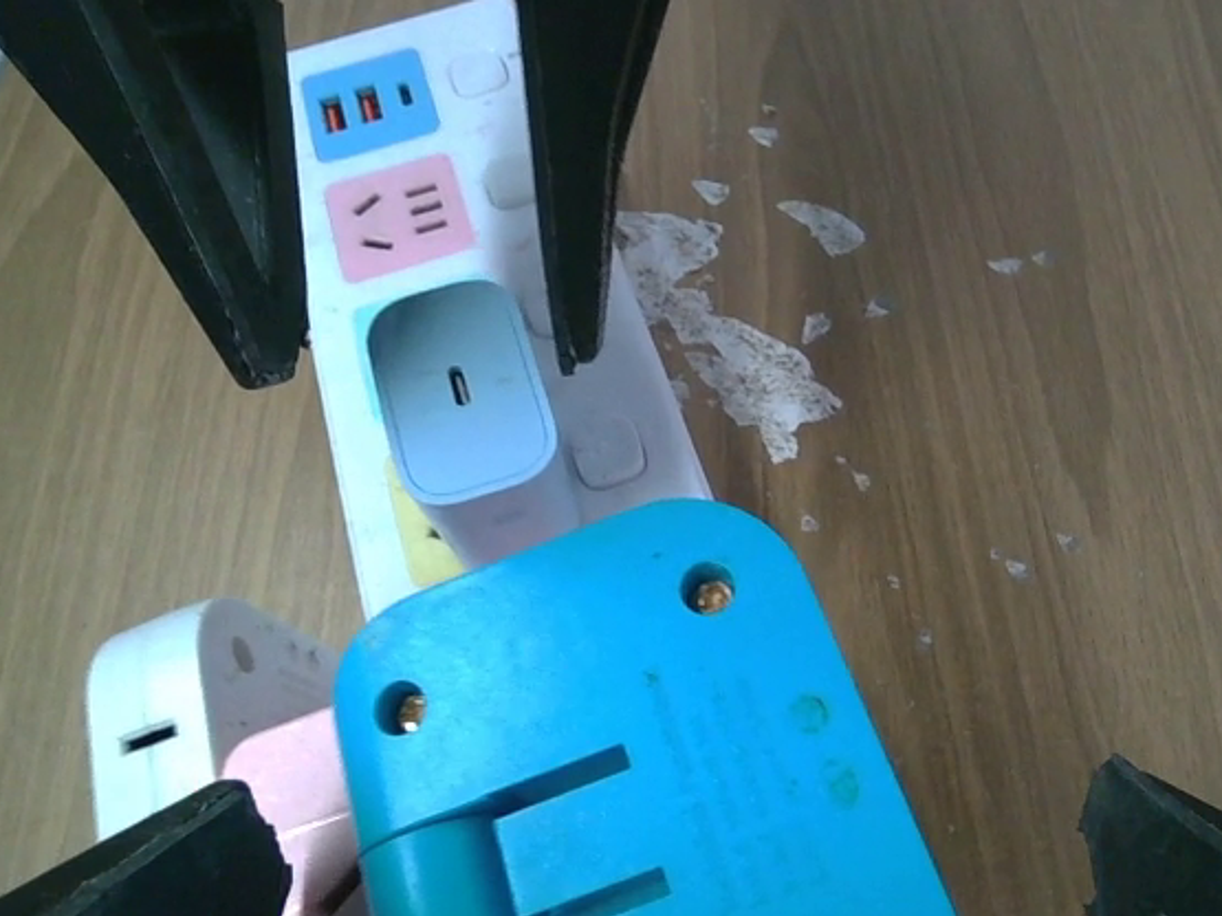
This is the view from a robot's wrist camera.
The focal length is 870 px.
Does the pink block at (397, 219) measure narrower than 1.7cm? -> No.
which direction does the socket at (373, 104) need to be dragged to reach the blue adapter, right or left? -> right
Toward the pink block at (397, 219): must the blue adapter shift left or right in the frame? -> left
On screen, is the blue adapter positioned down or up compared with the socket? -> down
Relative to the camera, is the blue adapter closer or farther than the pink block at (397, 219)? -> closer
